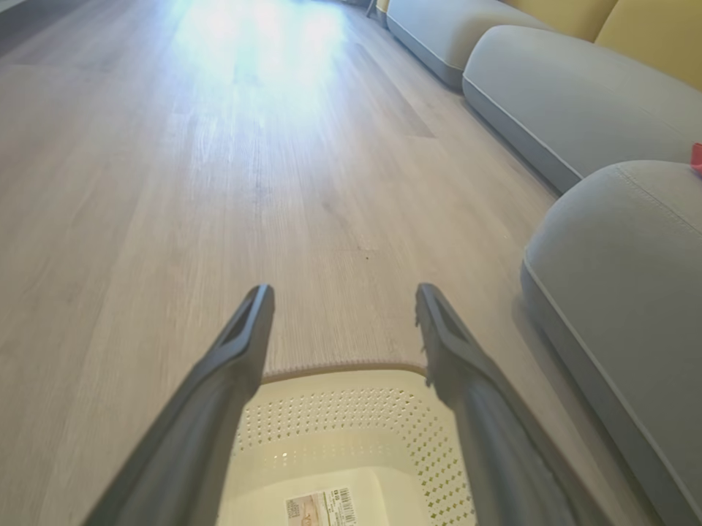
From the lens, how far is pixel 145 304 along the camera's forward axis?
606mm

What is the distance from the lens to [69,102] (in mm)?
1016

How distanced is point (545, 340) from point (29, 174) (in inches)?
45.63

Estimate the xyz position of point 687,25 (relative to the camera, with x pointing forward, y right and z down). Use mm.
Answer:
(1220, 1255, -885)

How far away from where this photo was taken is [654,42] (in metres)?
1.33

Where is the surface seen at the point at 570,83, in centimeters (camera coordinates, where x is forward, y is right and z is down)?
(103.6, 66.2, -54.3)

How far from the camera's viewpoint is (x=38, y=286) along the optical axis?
0.59m

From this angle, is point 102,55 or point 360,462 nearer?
point 360,462

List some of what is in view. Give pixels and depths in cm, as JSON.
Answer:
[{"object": "seat", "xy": [679, 293], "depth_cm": 42.4}, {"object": "basket", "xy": [358, 417], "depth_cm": 48.3}]

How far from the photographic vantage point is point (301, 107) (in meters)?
1.27

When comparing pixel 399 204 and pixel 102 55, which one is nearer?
pixel 399 204

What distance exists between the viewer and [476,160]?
47.90 inches

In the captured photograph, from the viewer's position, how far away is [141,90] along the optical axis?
45.12 inches

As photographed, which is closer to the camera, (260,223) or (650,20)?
(260,223)

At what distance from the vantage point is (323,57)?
5.691 ft

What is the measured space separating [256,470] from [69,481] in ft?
0.72

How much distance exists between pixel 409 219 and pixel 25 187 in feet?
2.84

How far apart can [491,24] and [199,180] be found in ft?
4.81
